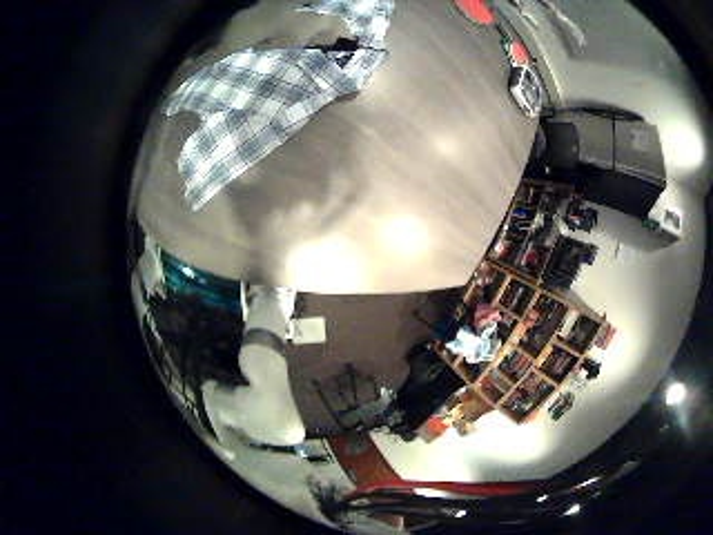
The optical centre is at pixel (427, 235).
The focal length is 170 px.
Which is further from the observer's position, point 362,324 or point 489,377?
point 489,377

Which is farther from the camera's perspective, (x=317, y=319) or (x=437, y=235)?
(x=317, y=319)

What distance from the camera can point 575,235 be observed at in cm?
138.1

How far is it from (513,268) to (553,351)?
105.1 cm

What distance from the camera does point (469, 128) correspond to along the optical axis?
1.220 feet

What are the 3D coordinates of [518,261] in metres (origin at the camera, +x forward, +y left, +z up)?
(1.822, -1.069, -0.313)

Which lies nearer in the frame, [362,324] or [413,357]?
[362,324]

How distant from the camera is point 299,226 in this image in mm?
235

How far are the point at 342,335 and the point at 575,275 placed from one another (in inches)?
90.36

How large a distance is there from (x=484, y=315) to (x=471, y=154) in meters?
1.33

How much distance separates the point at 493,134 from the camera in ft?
1.41

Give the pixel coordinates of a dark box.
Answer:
(602, 152)

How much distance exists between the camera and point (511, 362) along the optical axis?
4.916ft

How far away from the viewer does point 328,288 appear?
0.973ft

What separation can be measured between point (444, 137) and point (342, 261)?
0.34m

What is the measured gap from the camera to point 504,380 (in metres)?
1.38

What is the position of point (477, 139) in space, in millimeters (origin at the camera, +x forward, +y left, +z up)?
(401, -134, 258)

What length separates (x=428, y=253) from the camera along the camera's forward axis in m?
0.43
